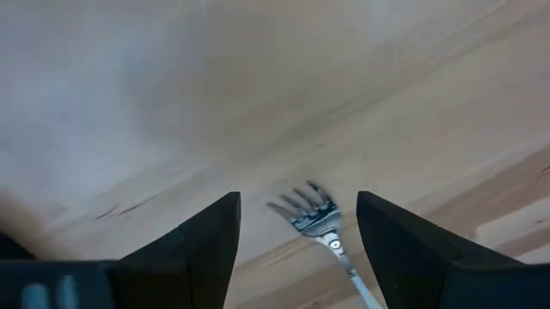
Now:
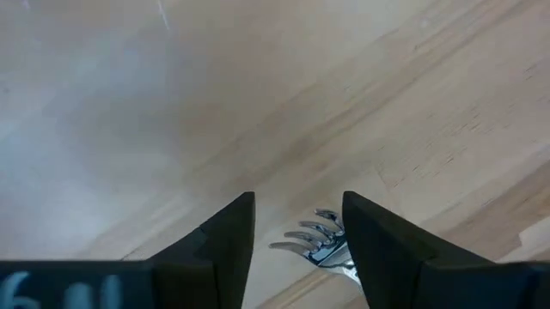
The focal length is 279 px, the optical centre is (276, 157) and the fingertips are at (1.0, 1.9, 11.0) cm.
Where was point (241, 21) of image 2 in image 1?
[265, 18]
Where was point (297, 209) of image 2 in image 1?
[291, 179]
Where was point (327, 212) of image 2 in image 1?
[314, 183]
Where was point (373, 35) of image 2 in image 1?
[380, 39]
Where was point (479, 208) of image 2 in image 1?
[445, 201]
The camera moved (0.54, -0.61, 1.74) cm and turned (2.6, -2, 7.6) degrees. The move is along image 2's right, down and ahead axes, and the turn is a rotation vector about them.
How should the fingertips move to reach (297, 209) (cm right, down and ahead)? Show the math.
In image 1: (291, 179)
Lens distortion: small
Corrected for the turn = (291, 179) rotated by (-2.6, 2, -7.6) degrees = (304, 189)
Parallax in y = 189 - 209 = -20 px
Pixels from centre = 189 - 157 = 32 px
Depth = (focal length × move down - pixels from centre × move ahead) / parallax = (279 × (-0.61) - 32 × 1.74) / (-20) = (-170.19 - 55.68) / (-20) = -225.87 / (-20) = 11.3 cm
Right of the camera = (x - centre x) × depth / focal length = (297 - 276) × 11.3 / 279 = 0.9 cm
Down from the camera = (y - centre y) × depth / focal length = (209 - 157) × 11.3 / 279 = 2.1 cm
From the fingertips = (right, down, depth) - fingertips = (0.9, 2.1, 11.3) - (1.0, 1.9, 11.0) = (-0.1, 0.2, 0.3) cm
Is that point where the fingertips would close? yes
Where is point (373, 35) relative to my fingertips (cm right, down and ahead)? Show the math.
In image 1: (380, 39)
Lens distortion: small
Corrected for the turn = (380, 39) rotated by (-2.6, 2, -7.6) degrees = (373, 39)
Parallax in y = 39 - 35 = 4 px, too small to triangulate
Depth ≈ 9.8 cm
Right of the camera = (x - centre x) × depth / focal length = (373 - 276) × 9.8 / 279 = 3.4 cm
Down from the camera = (y - centre y) × depth / focal length = (35 - 157) × 9.8 / 279 = -4.3 cm
From the fingertips = (right, down, depth) - fingertips = (3.4, -4.3, 9.8) - (1.0, 1.9, 11.0) = (2.4, -6.2, -1.2) cm
Is that point where the fingertips would close? no
